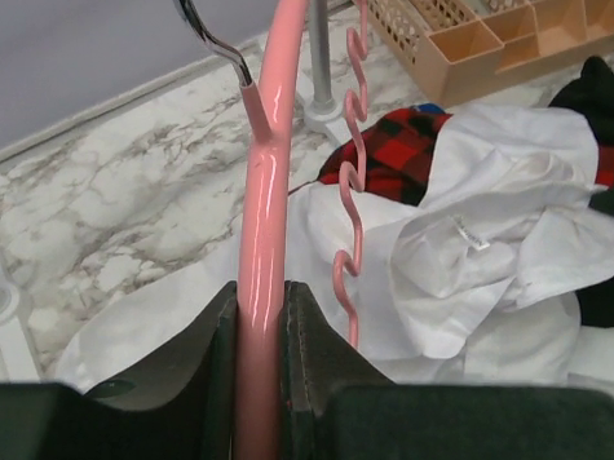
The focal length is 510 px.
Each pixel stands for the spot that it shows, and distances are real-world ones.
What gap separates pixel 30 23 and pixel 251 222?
0.668 metres

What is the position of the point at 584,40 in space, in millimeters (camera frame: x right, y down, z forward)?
(413, -282, 761)

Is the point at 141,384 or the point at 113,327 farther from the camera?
the point at 113,327

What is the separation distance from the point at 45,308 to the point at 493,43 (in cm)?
67.3

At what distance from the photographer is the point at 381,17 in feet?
2.632

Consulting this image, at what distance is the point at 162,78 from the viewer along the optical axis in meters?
0.797

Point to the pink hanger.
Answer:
(266, 169)

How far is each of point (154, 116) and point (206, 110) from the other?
79mm

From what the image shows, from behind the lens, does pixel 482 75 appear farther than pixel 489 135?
Yes

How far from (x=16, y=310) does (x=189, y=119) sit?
0.352m

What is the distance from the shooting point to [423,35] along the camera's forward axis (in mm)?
698

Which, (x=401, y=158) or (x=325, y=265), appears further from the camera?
(x=401, y=158)

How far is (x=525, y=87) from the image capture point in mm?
752

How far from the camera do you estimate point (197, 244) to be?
63.9 cm

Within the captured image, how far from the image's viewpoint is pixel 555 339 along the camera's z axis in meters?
0.434

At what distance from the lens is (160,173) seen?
2.292 feet

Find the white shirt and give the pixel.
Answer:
[493, 250]

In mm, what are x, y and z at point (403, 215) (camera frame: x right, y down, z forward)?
(88, -14, 467)

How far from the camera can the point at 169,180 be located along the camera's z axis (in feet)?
2.273
